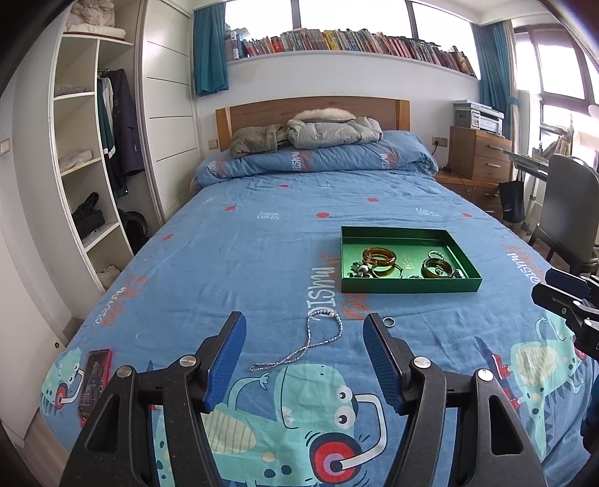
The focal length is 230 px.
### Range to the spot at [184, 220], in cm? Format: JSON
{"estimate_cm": 84.6}

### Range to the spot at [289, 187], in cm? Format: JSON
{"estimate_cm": 105.4}

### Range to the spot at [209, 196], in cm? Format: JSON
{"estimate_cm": 106.6}

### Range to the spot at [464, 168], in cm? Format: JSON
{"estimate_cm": 149.7}

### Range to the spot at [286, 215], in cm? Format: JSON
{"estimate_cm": 75.5}

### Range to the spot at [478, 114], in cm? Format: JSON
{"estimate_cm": 120.6}

